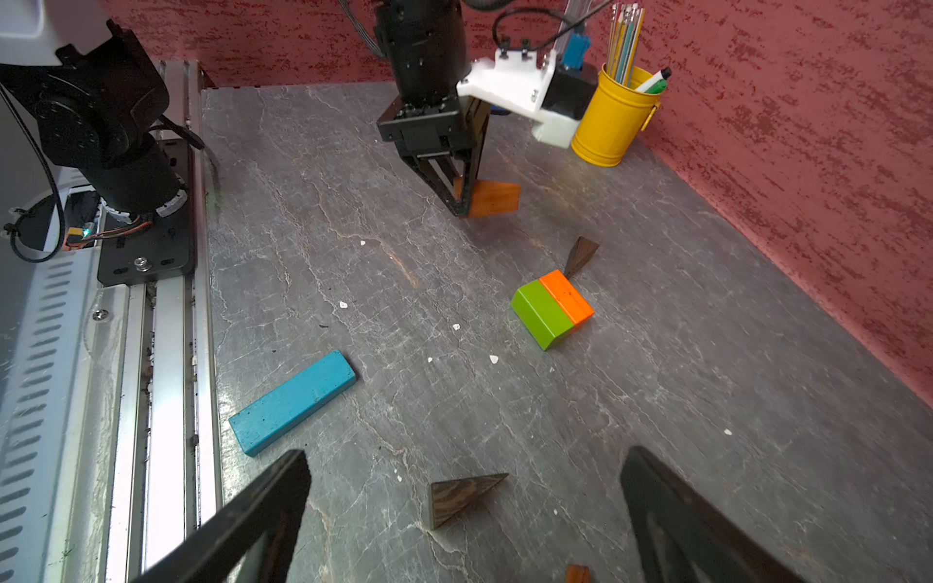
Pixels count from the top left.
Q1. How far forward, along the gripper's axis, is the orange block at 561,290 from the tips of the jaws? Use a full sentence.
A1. Along the tool axis, the orange block at 561,290 sits beyond the tool tip by 248 millimeters.

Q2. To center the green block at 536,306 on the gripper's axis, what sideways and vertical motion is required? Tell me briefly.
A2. Move 74 millimeters right and 78 millimeters down.

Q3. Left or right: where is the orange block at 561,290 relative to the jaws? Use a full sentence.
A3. To line up with the orange block at 561,290, the gripper must shift right.

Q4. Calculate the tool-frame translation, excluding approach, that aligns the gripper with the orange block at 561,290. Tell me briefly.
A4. You'd move 105 millimeters right and 72 millimeters down.

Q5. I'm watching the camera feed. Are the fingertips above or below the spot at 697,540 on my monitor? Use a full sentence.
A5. In the camera image, the fingertips are above the spot at 697,540.

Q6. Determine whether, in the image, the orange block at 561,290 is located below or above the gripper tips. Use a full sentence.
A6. The orange block at 561,290 appears above the gripper tips in the image.

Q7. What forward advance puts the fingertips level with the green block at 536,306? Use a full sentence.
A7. In the pointing direction, the distance still to close between the jaws and the green block at 536,306 is 226 millimeters.

